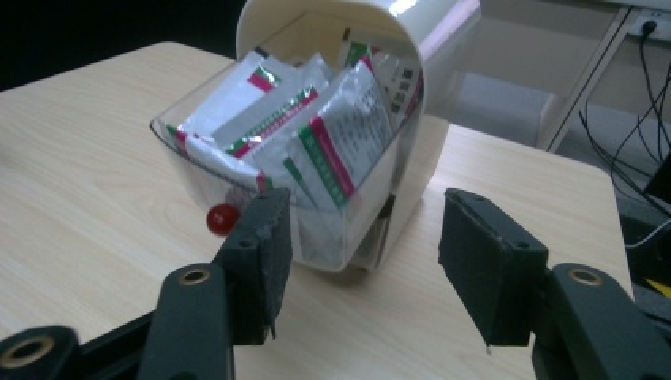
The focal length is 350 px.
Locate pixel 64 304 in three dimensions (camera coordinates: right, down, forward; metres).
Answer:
(-0.206, 0.088, 0.260)

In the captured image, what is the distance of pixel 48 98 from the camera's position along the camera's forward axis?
18.96 inches

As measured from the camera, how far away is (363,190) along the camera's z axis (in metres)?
0.166

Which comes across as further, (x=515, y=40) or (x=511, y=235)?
(x=515, y=40)

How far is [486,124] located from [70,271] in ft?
6.145

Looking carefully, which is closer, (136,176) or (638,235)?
(136,176)

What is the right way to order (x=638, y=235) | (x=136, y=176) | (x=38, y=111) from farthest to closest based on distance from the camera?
(x=638, y=235)
(x=38, y=111)
(x=136, y=176)

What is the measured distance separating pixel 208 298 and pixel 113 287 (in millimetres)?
270

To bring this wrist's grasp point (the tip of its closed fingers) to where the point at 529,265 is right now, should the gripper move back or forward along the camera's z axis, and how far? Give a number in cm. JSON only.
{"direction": "back", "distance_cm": 4.2}

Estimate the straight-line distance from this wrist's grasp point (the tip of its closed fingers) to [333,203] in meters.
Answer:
0.040

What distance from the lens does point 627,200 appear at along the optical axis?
4.657 ft

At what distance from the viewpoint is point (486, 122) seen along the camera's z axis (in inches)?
71.27

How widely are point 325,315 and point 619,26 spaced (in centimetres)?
148.3

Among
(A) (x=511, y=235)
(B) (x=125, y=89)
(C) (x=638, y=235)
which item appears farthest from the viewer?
(C) (x=638, y=235)

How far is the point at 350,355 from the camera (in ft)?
0.810

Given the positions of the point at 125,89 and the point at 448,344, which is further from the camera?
the point at 125,89

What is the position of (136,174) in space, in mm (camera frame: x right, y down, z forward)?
(-217, -16, 376)

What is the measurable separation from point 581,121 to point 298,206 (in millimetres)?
2099

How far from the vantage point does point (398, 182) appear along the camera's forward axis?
21.7cm

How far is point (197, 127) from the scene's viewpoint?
7.63 inches

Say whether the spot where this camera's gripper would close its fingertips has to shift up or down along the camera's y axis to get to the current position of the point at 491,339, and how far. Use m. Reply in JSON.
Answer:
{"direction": "down", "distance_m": 0.028}

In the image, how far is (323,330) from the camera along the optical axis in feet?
0.853

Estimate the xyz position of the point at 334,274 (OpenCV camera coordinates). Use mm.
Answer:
(0, 73, 297)

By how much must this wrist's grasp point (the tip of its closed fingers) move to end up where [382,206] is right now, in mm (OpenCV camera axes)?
(20, 4, 101)

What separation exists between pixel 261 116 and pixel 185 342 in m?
0.128

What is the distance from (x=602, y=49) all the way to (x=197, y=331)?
1613 millimetres

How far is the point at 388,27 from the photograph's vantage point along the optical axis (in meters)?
0.246
